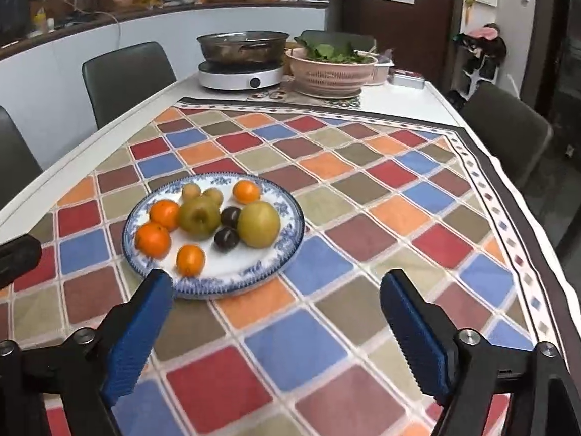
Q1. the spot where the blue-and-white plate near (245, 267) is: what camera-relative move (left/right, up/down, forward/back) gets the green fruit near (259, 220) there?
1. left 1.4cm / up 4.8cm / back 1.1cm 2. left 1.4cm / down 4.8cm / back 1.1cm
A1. 2

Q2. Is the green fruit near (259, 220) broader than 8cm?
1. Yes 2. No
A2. 2

